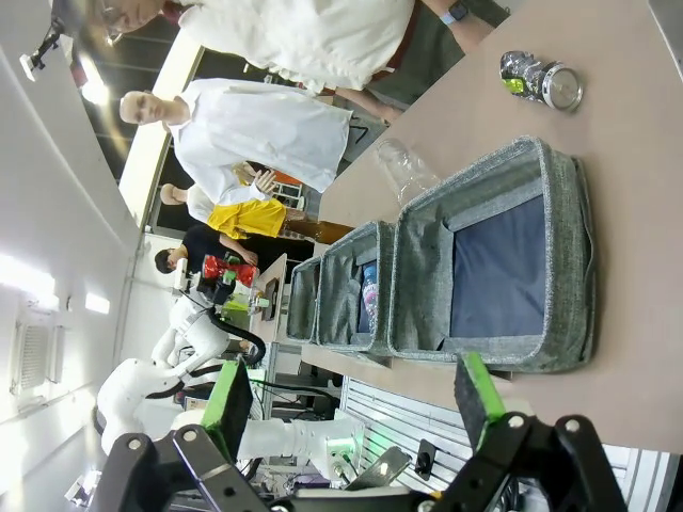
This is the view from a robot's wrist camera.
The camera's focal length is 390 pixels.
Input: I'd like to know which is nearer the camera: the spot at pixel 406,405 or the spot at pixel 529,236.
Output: spot at pixel 529,236
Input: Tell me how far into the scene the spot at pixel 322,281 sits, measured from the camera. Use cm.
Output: 91.0
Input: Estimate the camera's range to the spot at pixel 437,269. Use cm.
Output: 58.3
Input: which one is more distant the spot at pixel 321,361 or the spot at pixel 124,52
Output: spot at pixel 124,52
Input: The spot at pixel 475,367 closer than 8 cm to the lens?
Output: no
